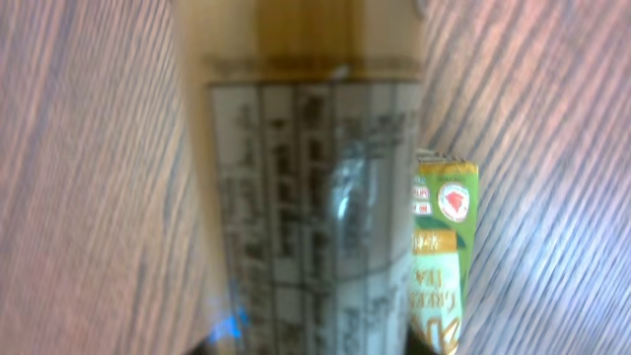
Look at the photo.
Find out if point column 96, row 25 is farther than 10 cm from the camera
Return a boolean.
true
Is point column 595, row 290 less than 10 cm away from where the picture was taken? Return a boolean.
false
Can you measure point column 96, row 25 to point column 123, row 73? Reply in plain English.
Around 3.0 cm.
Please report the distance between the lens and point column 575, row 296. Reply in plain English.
It's 16.2 cm away.
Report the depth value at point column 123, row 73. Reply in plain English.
Roughly 17.6 cm.
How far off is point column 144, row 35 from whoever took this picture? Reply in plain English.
I'd say 17.3 cm.
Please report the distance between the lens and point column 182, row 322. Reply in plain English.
The depth is 18.6 cm.
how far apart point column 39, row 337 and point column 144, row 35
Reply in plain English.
It's about 19.3 cm.
